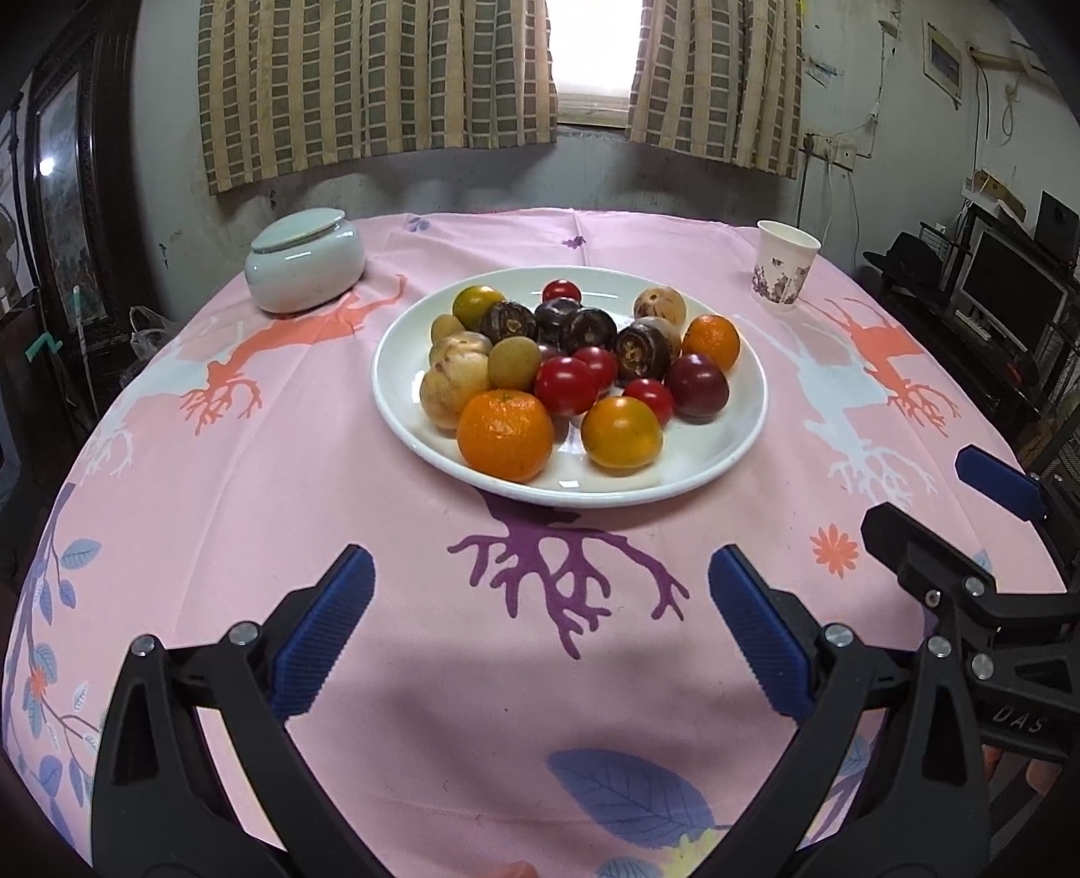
Should a gripper that must stay clear of the paper cup avoid moving right from the white jar, as seen by the camera?
A: no
B: yes
-> B
Suppose the white jar and the yellow tomato near (x=620, y=428) were aligned directly in front of the lens, one behind the other. Which would be hidden, the white jar or the yellow tomato near (x=620, y=428)?
A: the yellow tomato
B: the white jar
-> B
If a depth cutoff kept only the closer of the paper cup and the yellow tomato near (x=620, y=428), would the paper cup be kept?
A: no
B: yes
-> A
Is it false that the yellow tomato near (x=620, y=428) is bigger than the white jar in real life?
A: no
B: yes
-> B
Suppose the left side of the image were blacked out. Would the white jar be hidden?
A: yes
B: no
-> A
Suppose the yellow tomato near (x=620, y=428) leans over sideways onto the paper cup. Which side of the yellow tomato near (x=620, y=428) should be propped, left or right, camera's view?
A: left
B: right
-> B
